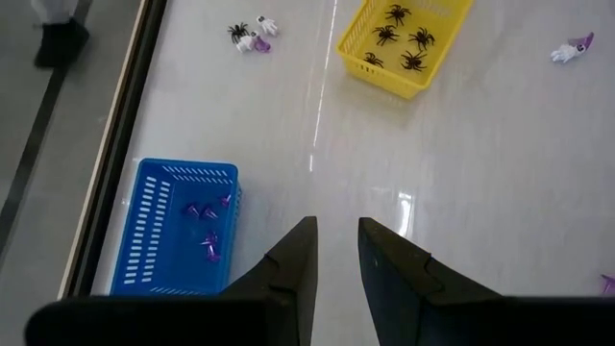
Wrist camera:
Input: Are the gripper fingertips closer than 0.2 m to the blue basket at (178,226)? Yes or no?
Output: no
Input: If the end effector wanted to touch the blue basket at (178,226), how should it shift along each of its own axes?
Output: 0.169 m to the left, 0.128 m down and 0.232 m forward
